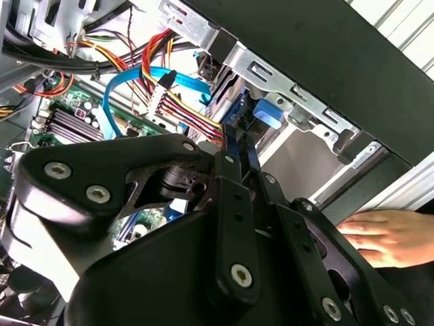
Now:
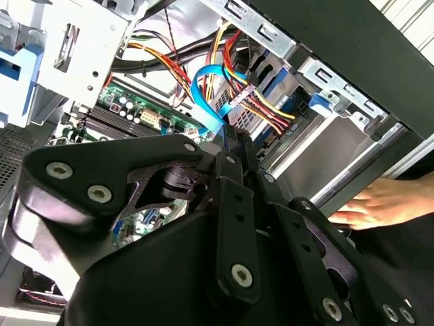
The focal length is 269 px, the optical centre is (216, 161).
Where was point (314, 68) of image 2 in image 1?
[245, 61]
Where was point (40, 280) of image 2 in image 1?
out of view
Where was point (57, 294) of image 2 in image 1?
[0, 313]
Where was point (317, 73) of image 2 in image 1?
[251, 68]
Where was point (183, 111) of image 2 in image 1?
[156, 122]
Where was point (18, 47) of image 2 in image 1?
out of view
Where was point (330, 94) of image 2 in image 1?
[280, 99]
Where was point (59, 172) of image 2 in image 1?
on the gripper
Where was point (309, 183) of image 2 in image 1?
hidden
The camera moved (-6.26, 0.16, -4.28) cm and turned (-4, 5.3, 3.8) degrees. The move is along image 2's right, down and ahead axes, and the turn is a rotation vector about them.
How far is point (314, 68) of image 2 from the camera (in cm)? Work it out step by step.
Match in image 1: (245, 61)
Lens distortion: small
Corrected for the turn = (245, 61) rotated by (4, -5.3, -3.8) degrees = (213, 39)
Shift in x = 213 - 314 = -101 px
Pixels from centre = 213 - 216 = -3 px
Depth = (focal length * move right - pixels from centre * move ahead) / shift = (269 * (-6.26) - (-3) * (-4.28)) / (-101) = (-1683.94 - 12.84) / (-101) = -1696.78 / (-101) = 16.8 cm
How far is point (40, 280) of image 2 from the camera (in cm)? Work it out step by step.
Match in image 1: out of view, so can't triangulate
Estimated depth ≈ 33.6 cm
